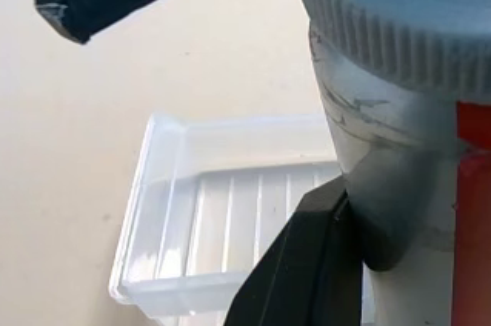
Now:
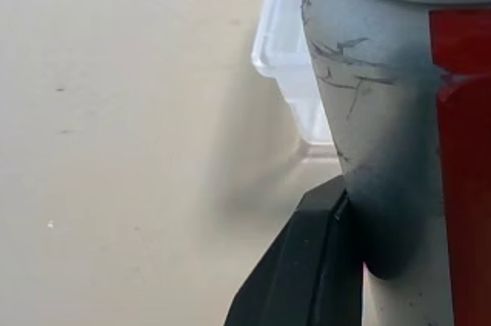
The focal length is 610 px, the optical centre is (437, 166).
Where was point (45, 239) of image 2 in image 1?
out of view
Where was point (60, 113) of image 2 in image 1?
out of view
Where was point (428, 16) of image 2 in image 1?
moved
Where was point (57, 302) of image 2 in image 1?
out of view
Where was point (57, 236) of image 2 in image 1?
out of view
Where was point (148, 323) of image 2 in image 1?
out of view
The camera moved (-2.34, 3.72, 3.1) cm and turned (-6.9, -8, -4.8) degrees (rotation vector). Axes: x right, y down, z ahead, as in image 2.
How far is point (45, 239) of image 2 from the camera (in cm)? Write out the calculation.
In image 1: out of view, so can't triangulate
Depth ≈ 19.2 cm
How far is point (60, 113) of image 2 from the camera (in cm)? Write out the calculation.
In image 1: out of view, so can't triangulate
Depth ≈ 21.7 cm
